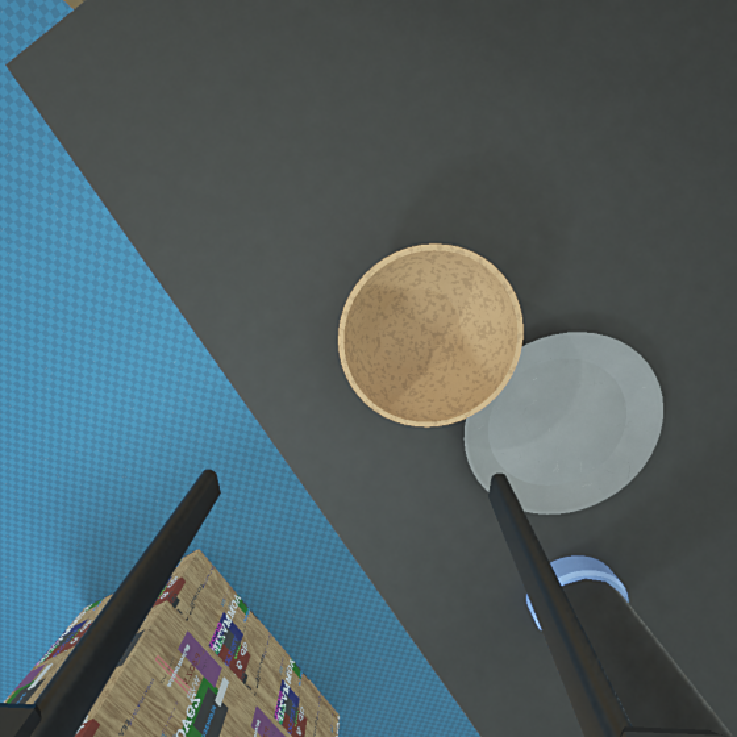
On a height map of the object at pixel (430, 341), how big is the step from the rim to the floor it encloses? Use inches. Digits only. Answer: 1.9
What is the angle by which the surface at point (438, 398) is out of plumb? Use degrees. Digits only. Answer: 27
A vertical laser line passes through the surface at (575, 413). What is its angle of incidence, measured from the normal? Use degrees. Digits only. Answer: 0
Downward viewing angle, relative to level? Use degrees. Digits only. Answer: 75
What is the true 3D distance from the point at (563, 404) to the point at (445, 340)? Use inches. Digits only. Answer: 4.7
